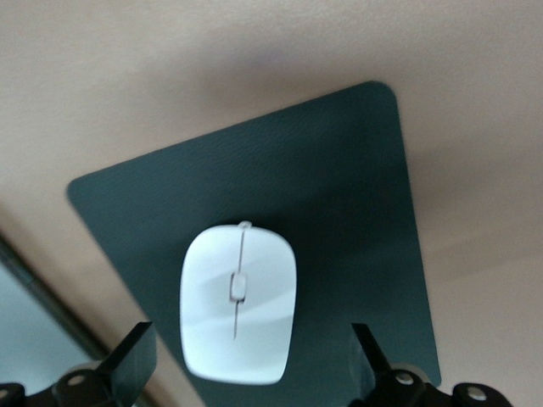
Operator: how far is it the flat black mat at [339, 195] to the white mouse at [239, 302]
[millimeters] Reply in plain English.
Robot: Going straight from the flat black mat at [339, 195] to the white mouse at [239, 302] covers 74 mm.
Operator: If I'm looking through this camera, how far away is the flat black mat at [339, 195], in millimeters? Reply in plain English.
Robot: Measured from the camera, the flat black mat at [339, 195] is 158 mm away.
Operator: Tell me if point [450, 222] is beyond 90 mm from the camera. Yes or no?
Robot: yes
Operator: Which is closer to the camera if you compare point [314, 135] and point [225, 302]? Reply in plain English.
Robot: Point [314, 135] and point [225, 302] differ in depth, and the closer of them is point [314, 135].
